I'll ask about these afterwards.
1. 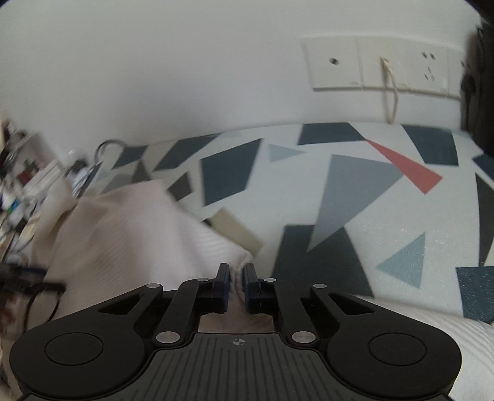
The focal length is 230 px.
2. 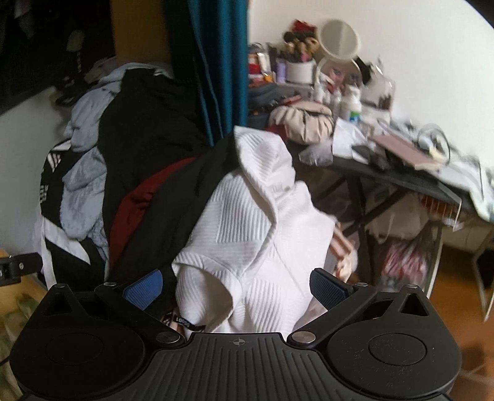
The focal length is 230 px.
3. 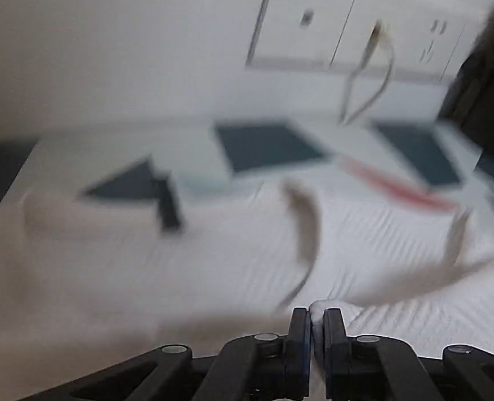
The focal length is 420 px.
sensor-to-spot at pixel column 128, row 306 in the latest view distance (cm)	22
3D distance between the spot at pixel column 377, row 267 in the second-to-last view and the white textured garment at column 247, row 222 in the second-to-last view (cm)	104
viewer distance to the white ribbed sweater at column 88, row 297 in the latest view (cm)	21
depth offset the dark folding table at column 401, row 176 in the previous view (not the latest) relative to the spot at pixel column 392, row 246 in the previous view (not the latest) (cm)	-38
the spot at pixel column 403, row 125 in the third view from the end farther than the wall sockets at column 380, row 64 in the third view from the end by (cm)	4
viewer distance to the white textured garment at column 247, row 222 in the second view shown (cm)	32
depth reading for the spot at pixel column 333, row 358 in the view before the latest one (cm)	5
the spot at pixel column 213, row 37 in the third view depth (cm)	33
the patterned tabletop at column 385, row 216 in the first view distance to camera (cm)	20
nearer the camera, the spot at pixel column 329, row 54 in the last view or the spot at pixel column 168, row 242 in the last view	spot at pixel column 168, row 242 in the last view
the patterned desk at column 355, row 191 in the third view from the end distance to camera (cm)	23
